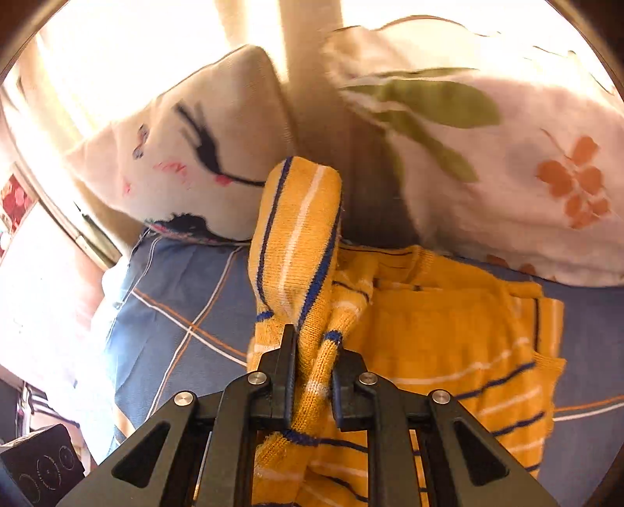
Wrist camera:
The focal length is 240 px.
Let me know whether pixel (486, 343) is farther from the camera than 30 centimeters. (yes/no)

no

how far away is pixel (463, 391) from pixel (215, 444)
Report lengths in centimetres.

17.7 centimeters

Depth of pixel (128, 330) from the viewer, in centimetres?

34.5 centimeters

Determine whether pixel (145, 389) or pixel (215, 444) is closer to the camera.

pixel (215, 444)

